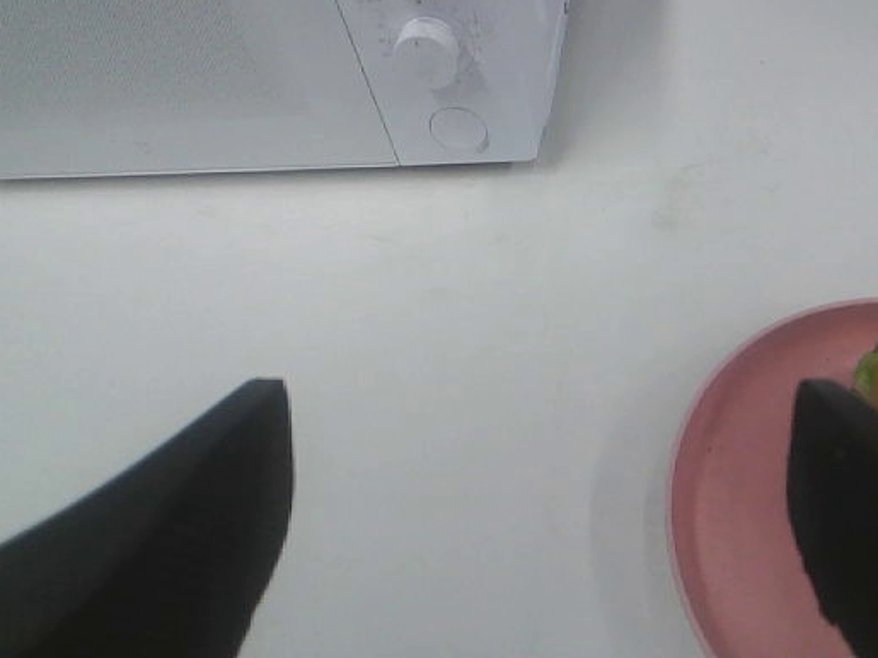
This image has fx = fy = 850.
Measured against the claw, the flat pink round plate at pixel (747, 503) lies right.
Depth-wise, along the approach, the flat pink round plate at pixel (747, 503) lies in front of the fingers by 8in.
